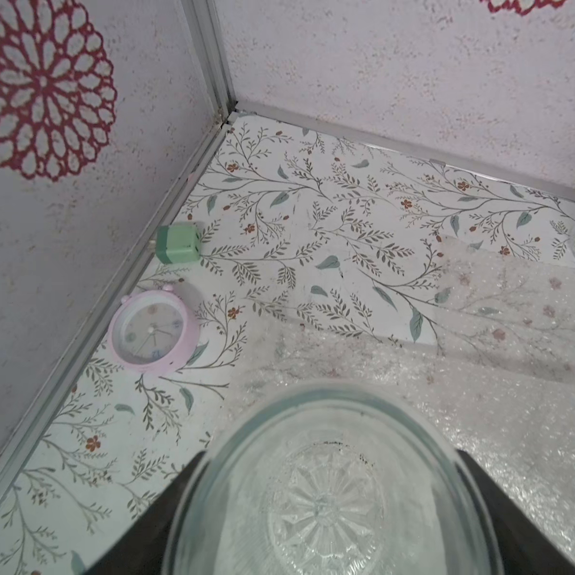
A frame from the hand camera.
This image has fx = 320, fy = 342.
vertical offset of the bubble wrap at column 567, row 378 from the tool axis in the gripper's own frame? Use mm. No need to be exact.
Down by 160 millimetres
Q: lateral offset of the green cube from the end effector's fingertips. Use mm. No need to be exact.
Left by 190 millimetres
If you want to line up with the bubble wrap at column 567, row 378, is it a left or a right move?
Right
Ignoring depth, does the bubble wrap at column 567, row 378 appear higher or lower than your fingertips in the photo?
Higher
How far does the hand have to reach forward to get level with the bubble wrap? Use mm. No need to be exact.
212 millimetres
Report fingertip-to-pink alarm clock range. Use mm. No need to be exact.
314 millimetres
